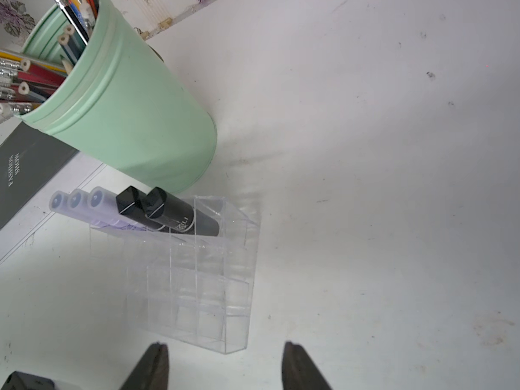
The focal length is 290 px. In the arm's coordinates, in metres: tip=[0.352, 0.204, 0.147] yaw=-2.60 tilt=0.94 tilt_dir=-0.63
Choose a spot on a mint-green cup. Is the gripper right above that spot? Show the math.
Mint-green cup: pixel (121, 110)
Spot straight below the gripper: (312, 338)
Offset right in the image ≈ -0.099 m
Offset up in the image ≈ 0.146 m
Image right, in the arm's axes = (cos(yaw), sin(yaw)) = (cos(-2.60), sin(-2.60)) = (-0.857, -0.516)
Image up, in the arm's axes = (-sin(yaw), cos(yaw)) = (0.516, -0.857)
Move = offset right * image right + offset up * image up = -0.099 * (-0.857, -0.516) + 0.146 * (0.516, -0.857) = (0.160, -0.074) m
New position = tip + move = (0.352, 0.204) + (0.160, -0.074) = (0.512, 0.130) m
Length of the move = sqrt(0.160^2 + (-0.074)^2) = 0.176 m
Lined up (within 0.02 m)? 0.176 >= 0.02, so no
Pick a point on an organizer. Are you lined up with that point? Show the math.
Organizer: pixel (184, 290)
Spot straight below the gripper: (312, 338)
Offset right in the image ≈ -0.113 m
Offset up in the image ≈ 0.034 m
Image right, in the arm's axes = (cos(yaw), sin(yaw)) = (cos(-2.60), sin(-2.60)) = (-0.857, -0.516)
Image up, in the arm's axes = (-sin(yaw), cos(yaw)) = (0.516, -0.857)
Move = offset right * image right + offset up * image up = -0.113 * (-0.857, -0.516) + 0.034 * (0.516, -0.857) = (0.114, 0.029) m
New position = tip + move = (0.352, 0.204) + (0.114, 0.029) = (0.466, 0.233) m
Length of the move = sqrt(0.114^2 + 0.029^2) = 0.118 m
Lined up (within 0.02 m)? 0.118 >= 0.02, so no
